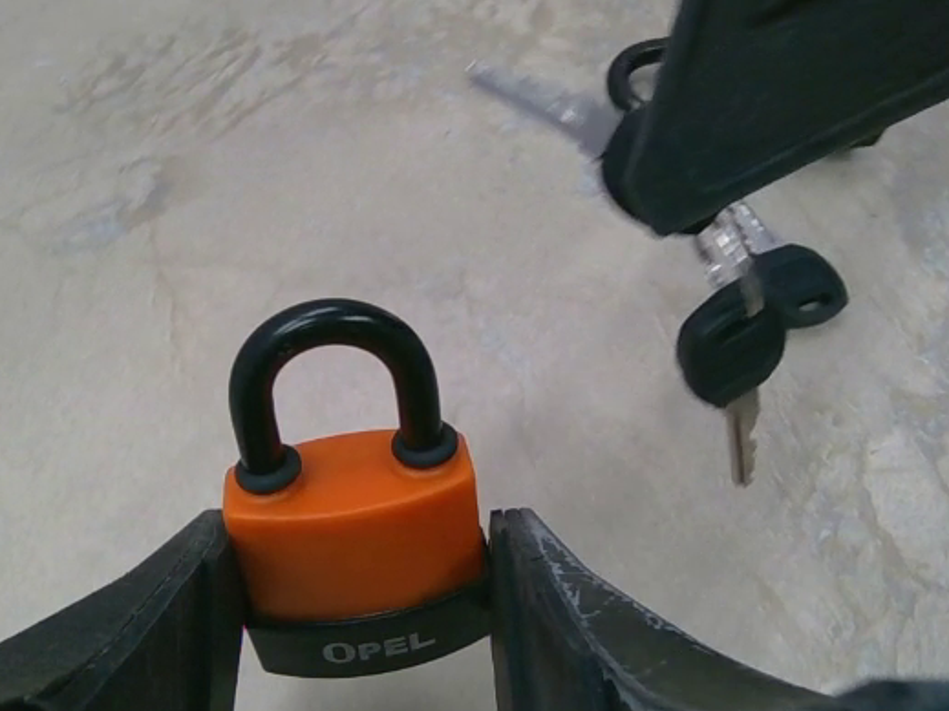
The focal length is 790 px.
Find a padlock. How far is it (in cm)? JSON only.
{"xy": [353, 505], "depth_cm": 12.2}
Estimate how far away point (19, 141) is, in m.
0.266
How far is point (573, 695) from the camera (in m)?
0.075
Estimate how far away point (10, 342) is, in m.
0.230
